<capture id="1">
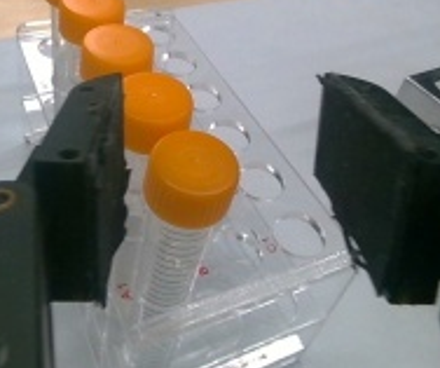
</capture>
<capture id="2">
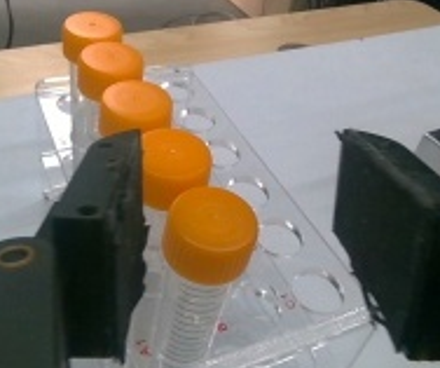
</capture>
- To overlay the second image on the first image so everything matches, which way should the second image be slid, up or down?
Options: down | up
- up
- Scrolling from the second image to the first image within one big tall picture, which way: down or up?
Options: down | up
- down
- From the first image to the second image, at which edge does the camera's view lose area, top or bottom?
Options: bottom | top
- bottom
